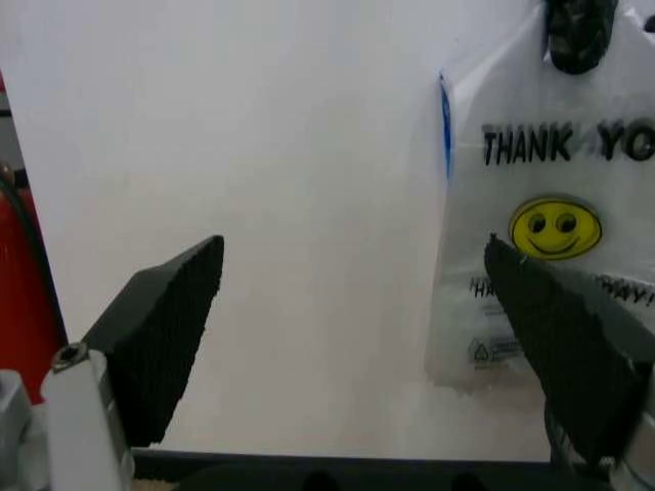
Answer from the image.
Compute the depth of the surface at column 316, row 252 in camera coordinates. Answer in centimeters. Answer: Looks like 50.0 centimeters.
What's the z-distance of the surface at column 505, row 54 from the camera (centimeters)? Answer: Around 37.6 centimeters.
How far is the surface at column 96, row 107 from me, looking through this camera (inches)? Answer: Depth: 19.0 inches.
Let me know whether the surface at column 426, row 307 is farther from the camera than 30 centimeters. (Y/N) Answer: Y
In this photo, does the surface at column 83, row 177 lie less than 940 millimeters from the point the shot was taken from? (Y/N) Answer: Y
